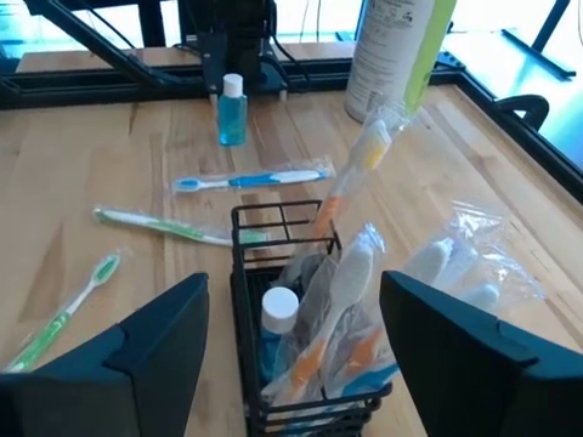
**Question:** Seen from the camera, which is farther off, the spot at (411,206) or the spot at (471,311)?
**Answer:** spot at (411,206)

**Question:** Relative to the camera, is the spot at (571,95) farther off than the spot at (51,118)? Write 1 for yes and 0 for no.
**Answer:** 1

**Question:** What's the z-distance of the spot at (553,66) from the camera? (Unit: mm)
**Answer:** 2762

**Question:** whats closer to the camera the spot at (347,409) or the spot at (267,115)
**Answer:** spot at (347,409)

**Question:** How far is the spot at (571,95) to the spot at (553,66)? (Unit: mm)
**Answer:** 389

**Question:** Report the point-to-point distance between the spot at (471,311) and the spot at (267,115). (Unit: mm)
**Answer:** 522

